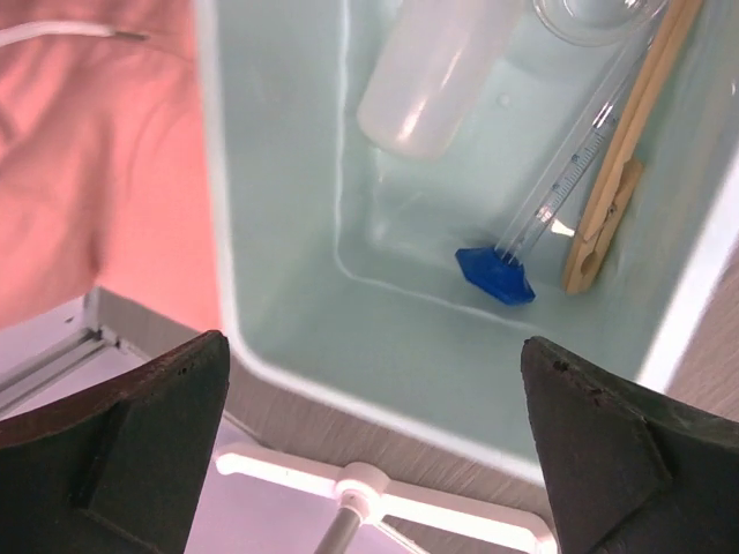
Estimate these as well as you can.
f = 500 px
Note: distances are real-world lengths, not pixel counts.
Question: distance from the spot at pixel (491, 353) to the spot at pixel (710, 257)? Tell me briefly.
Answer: approx 152 mm

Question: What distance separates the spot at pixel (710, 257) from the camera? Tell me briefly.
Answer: It's 159 mm away.

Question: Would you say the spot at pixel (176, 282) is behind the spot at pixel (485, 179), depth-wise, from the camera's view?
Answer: yes

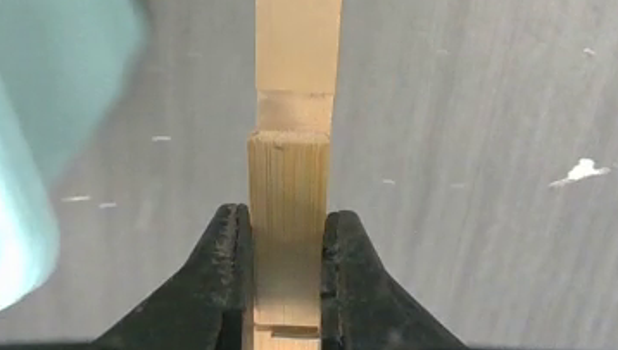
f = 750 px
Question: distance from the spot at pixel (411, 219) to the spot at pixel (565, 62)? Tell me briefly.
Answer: approx 101 mm

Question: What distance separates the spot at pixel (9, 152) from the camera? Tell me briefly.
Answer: It's 188 mm away.

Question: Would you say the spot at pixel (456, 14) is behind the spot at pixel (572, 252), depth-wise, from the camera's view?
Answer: no

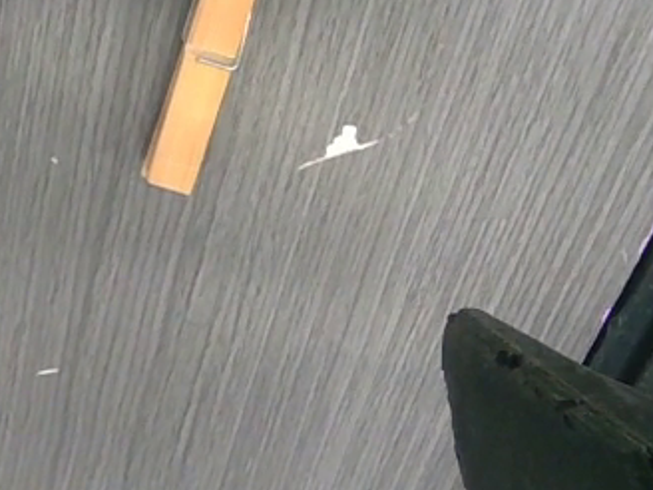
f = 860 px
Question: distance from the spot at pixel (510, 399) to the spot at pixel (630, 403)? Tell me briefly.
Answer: approx 19 mm

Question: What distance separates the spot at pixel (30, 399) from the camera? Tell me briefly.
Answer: It's 278 mm away.

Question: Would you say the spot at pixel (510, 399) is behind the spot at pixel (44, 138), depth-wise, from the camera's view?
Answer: no

